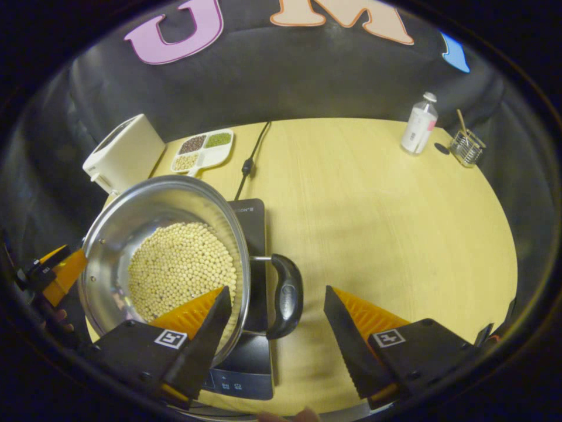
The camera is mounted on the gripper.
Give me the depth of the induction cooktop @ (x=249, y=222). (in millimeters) 248 millimeters.
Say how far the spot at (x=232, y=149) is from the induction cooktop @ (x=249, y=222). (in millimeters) 277 millimeters.
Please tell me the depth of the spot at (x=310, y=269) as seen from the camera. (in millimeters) 267 millimeters.
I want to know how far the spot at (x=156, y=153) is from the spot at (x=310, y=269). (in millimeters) 519 millimeters.
